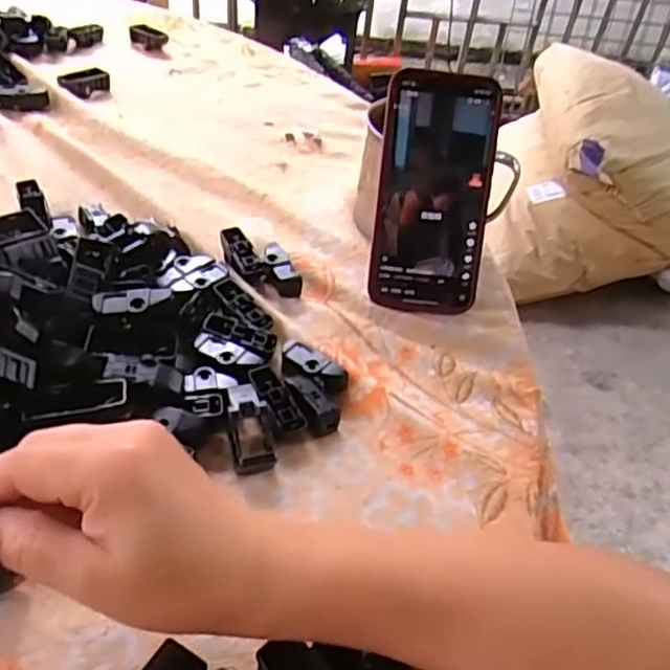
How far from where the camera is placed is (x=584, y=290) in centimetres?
142.2

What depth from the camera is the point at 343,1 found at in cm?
175.1

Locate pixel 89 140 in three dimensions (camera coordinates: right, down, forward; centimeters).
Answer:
(-21.0, -16.6, 56.4)

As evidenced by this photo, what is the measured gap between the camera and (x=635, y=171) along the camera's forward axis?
123.1 cm

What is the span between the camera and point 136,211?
1.641ft

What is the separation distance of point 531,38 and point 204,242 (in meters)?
1.58

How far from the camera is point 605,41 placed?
1.70 meters

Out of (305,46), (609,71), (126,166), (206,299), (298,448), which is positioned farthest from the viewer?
(305,46)

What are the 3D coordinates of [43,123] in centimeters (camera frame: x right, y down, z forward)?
(-25.6, -18.6, 57.8)

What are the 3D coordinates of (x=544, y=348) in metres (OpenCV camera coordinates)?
(0.458, 0.029, 1.436)

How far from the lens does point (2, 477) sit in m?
0.24

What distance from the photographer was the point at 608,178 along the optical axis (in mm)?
1261

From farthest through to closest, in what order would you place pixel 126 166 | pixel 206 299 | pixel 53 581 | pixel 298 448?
pixel 126 166 → pixel 206 299 → pixel 298 448 → pixel 53 581

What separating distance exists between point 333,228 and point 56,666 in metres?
0.34

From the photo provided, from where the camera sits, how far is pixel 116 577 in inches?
8.83

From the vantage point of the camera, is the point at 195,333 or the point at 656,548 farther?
the point at 656,548

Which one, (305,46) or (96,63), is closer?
(96,63)

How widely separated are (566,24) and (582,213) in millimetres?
651

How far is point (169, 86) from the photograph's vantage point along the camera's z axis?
25.81 inches

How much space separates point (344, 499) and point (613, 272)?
4.000 feet

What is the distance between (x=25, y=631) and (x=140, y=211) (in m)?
0.31

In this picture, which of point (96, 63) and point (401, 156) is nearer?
point (401, 156)

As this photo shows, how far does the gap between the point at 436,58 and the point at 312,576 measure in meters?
1.92
